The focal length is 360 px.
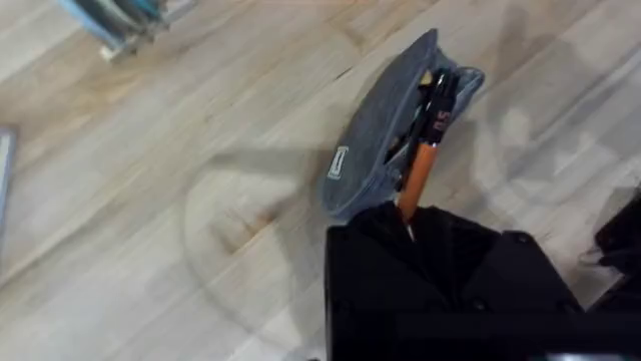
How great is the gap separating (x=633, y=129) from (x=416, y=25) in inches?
13.42

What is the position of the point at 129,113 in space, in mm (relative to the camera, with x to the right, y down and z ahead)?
(-225, -84, 436)

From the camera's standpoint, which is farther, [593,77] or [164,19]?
[593,77]

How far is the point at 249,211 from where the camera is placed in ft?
1.469

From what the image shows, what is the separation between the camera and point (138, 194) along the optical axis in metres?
0.434

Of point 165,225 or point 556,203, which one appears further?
point 556,203

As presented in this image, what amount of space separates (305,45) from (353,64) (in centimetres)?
6.4

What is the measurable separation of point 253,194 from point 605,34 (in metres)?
0.532

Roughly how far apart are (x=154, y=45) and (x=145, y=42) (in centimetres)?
1.1

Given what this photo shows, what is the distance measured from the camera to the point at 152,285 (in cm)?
43.2

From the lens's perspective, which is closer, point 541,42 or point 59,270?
point 59,270

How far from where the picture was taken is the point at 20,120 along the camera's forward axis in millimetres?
422

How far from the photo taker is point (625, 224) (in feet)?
1.610

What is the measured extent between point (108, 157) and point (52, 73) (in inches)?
4.63

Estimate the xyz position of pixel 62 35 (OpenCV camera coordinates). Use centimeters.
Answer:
(-30.1, -17.5, 43.0)

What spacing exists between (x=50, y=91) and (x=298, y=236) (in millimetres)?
338

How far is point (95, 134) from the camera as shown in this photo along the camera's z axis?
16.97 inches

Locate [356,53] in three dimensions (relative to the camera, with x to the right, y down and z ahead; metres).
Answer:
(0.049, -0.167, 0.468)

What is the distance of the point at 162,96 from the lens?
44.1 centimetres

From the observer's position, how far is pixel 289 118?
457 mm

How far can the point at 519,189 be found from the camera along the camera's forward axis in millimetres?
488
